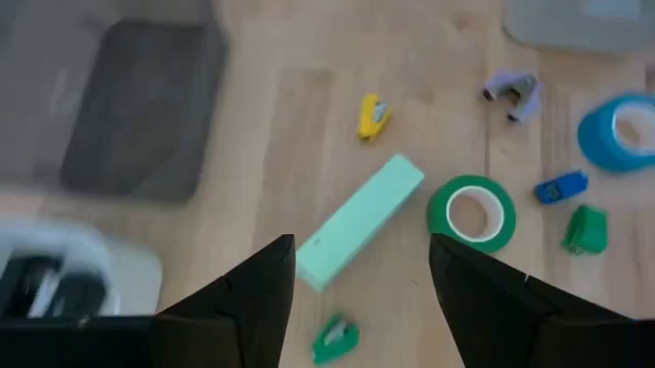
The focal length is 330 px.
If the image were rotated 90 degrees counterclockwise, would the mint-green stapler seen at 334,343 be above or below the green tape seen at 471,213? below
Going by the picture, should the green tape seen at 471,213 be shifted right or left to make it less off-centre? left
